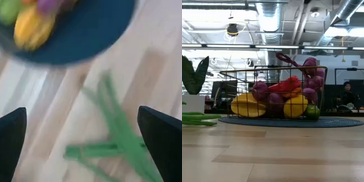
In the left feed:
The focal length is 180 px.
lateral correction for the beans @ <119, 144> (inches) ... right by 3.6
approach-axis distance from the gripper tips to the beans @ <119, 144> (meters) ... 0.186
